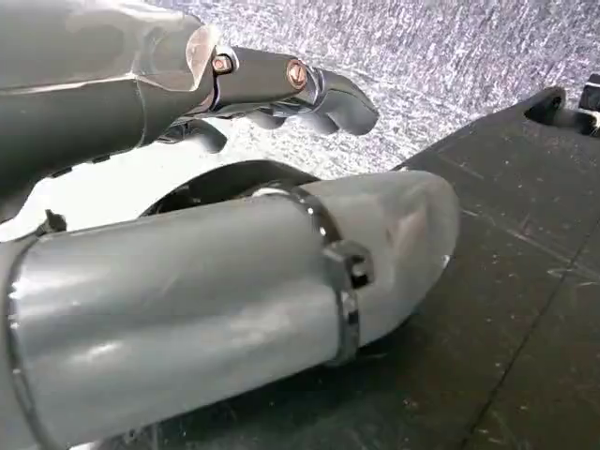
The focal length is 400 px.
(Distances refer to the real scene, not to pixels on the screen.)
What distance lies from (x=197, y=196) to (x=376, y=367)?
2.53 inches

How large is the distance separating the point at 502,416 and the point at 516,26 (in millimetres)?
724

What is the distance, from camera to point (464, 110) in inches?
27.63

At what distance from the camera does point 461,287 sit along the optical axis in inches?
3.10

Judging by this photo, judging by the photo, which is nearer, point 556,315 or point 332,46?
point 556,315

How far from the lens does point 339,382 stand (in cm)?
6.5

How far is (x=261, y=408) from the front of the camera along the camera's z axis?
6.3 centimetres

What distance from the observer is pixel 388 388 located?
6.3 cm

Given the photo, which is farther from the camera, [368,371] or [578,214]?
[578,214]

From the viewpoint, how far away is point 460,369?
0.07 m

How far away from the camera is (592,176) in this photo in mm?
115

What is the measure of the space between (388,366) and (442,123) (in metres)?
0.73

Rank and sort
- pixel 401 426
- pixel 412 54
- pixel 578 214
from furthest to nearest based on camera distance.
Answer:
pixel 412 54 → pixel 578 214 → pixel 401 426

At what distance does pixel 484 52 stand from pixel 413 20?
14.3cm

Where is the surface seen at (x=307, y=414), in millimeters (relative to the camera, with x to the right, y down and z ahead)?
(1, 29, 61)

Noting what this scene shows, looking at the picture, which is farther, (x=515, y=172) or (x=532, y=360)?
(x=515, y=172)

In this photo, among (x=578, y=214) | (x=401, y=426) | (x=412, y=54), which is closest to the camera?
(x=401, y=426)

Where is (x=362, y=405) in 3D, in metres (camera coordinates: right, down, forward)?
(0.009, 0.028, 0.062)

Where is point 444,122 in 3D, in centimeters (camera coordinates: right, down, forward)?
(25.4, -18.1, 72.3)

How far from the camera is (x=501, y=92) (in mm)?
660

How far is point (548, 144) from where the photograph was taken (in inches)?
5.20

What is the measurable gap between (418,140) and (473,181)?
68.3 cm

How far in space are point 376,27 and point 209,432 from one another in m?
0.84
